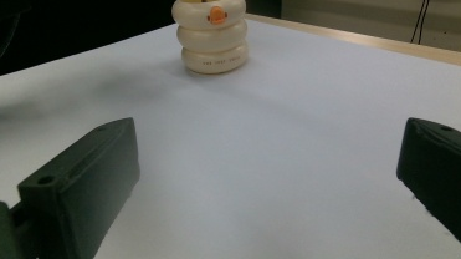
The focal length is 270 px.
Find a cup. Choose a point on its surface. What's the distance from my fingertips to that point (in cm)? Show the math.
Where the fingertips would meet: pixel (264, 129), depth: about 11.2 cm
Cup: pixel (211, 23), depth: about 33.9 cm
Forward = object depth - fingertip depth = 33.9 - 11.2 = 22.7 cm
Right of the fingertips: about -4.8 cm
Down from the fingertips: about -11.7 cm
Straight-line distance = sqrt(forward^2 + right^2 + down^2) = sqrt(22.7^2 + (-4.8)^2 + (-11.7)^2) = 26.0 cm
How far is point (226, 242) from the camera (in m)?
0.179
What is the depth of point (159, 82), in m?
0.384
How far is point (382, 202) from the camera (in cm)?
19.2
